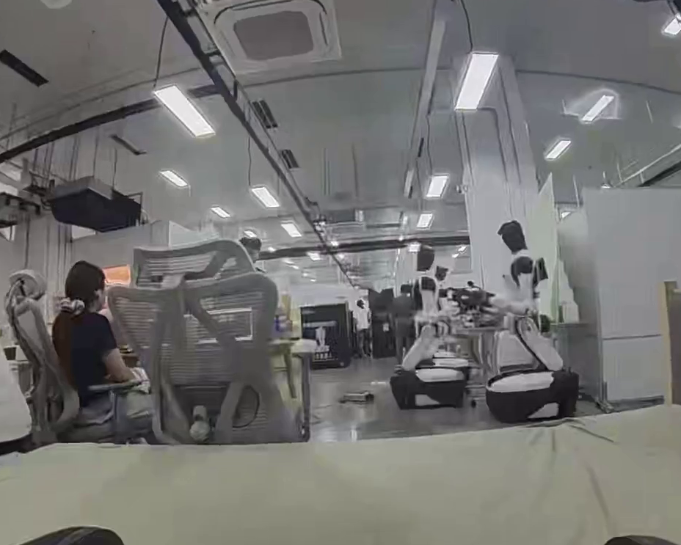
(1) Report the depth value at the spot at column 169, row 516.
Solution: 22.9 in.
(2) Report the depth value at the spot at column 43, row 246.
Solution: 252.5 in.
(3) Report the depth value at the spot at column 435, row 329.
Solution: 155.3 in.
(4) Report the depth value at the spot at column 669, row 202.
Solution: 106.6 in.
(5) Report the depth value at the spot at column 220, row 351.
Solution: 45.3 in.
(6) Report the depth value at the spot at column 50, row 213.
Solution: 257.2 in.
